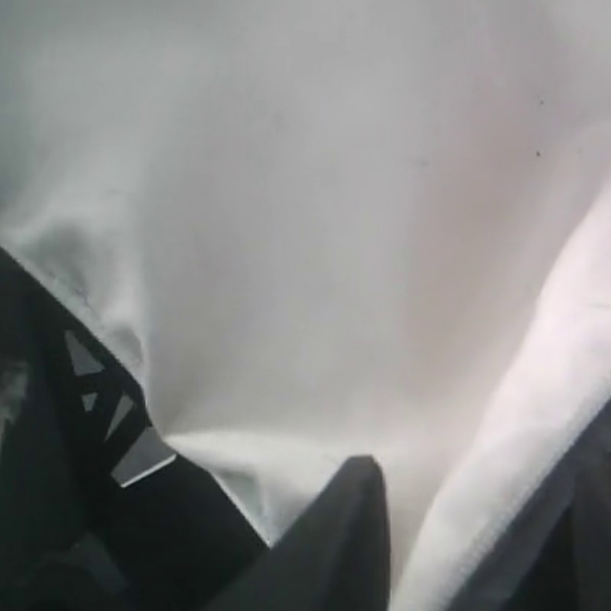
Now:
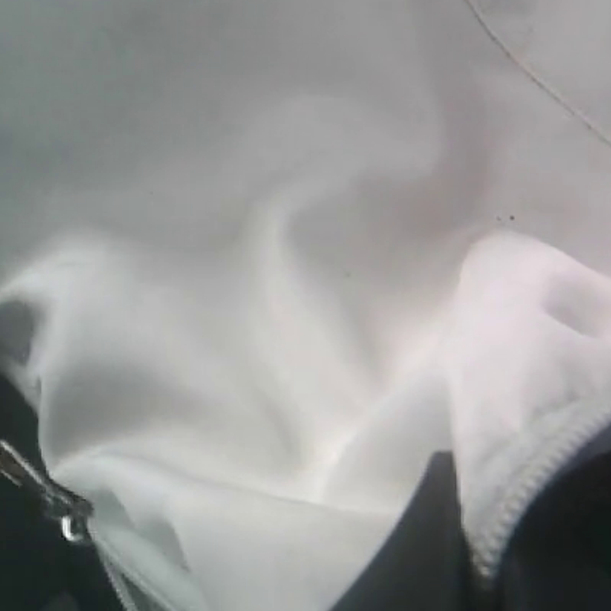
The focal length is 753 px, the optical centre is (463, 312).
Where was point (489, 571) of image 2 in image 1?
on the gripper
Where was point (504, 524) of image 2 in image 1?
on the gripper
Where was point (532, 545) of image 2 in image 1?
on the gripper
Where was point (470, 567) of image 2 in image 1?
on the gripper
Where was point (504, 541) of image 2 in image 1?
on the gripper
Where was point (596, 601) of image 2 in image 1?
on the gripper
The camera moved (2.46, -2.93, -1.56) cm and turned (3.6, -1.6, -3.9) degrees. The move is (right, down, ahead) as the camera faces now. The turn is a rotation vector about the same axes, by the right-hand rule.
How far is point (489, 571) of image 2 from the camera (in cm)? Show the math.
Same point in image 1: it moves with the camera, so can't triangulate
Depth by eye ≈ 8.6 cm
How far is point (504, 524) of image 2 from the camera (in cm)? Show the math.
Same point in image 1: it moves with the camera, so can't triangulate
Depth by eye ≈ 9.2 cm
